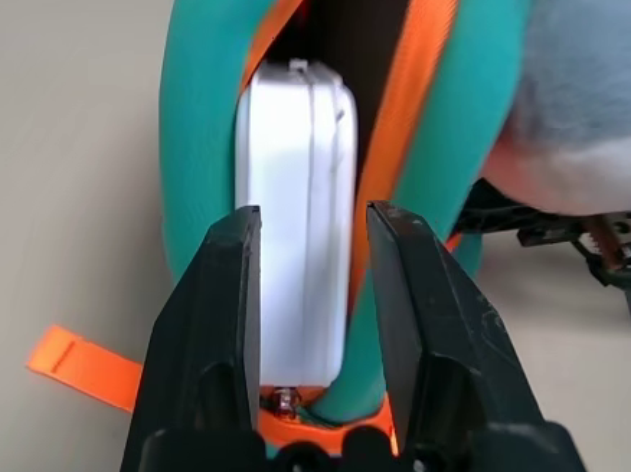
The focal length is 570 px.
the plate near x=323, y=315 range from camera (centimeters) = Plate not visible.
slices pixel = Can't see any slices.
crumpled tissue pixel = Not visible.
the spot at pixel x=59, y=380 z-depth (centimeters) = 27.7
